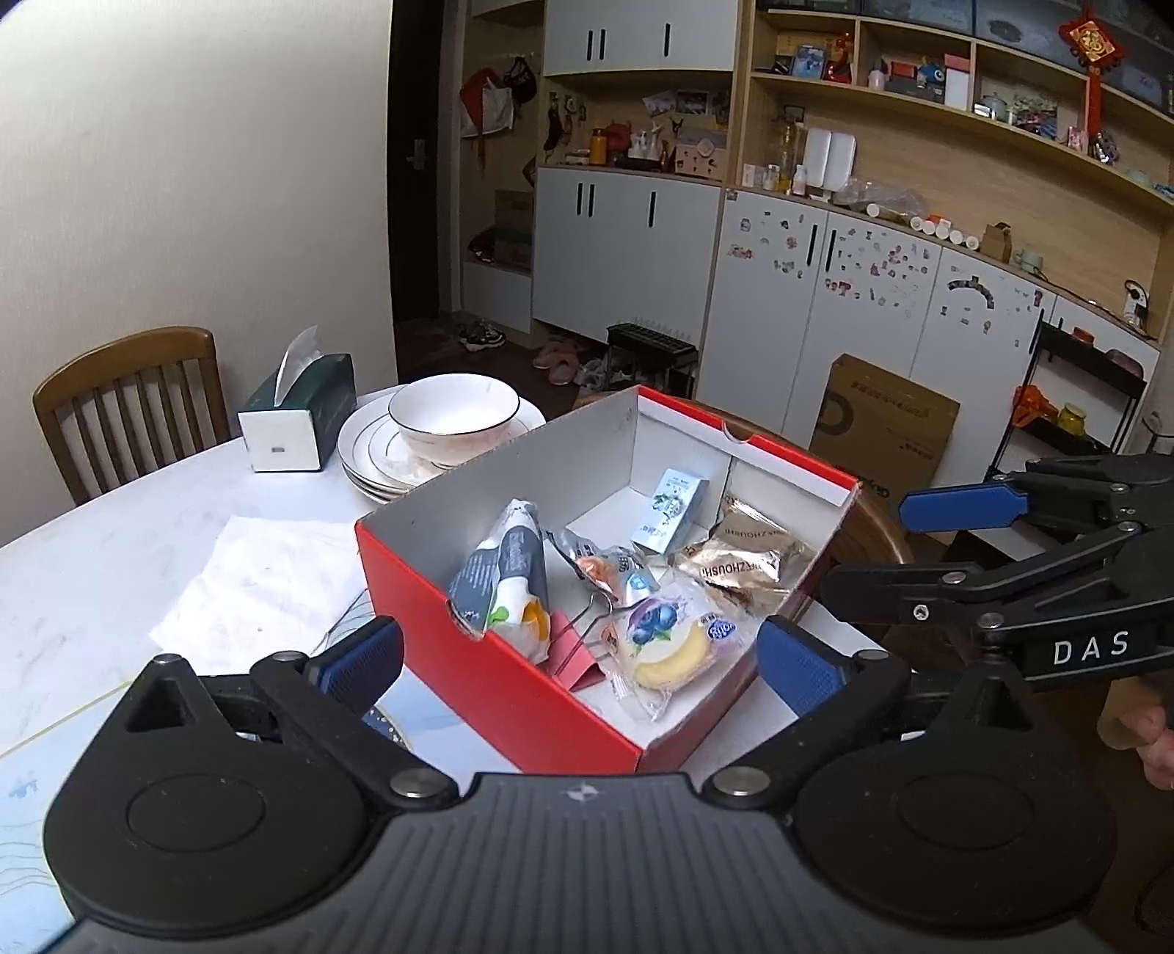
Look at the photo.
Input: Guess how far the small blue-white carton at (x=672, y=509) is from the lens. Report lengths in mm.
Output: The small blue-white carton at (x=672, y=509) sits about 429 mm away.
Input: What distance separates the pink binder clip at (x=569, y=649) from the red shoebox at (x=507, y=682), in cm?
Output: About 10.1 cm.
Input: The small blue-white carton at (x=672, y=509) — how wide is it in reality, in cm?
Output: Probably around 3.9 cm.
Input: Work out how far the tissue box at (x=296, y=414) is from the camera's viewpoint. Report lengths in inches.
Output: It's about 19.0 in away.
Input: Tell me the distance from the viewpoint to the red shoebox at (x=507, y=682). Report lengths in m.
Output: Its depth is about 0.247 m.
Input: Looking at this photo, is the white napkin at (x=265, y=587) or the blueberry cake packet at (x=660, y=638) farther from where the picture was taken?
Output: The more distant is the white napkin.
